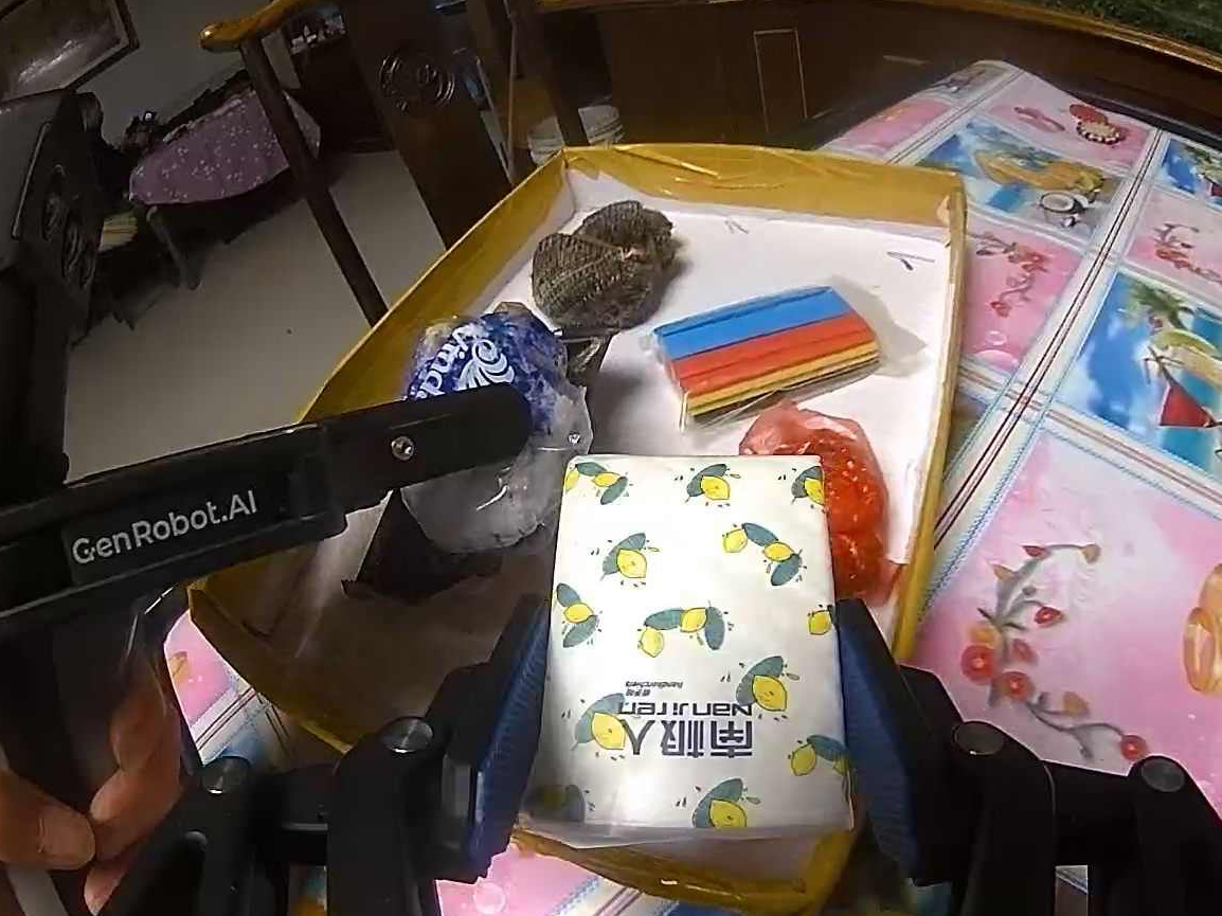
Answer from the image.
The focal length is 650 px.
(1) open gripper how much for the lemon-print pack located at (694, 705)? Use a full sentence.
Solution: To grasp the lemon-print pack located at (694, 705), the gripper must open about 4.9 centimeters.
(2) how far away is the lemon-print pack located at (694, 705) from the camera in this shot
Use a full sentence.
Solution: The lemon-print pack located at (694, 705) lies at roughly 9.9 centimeters from the camera.
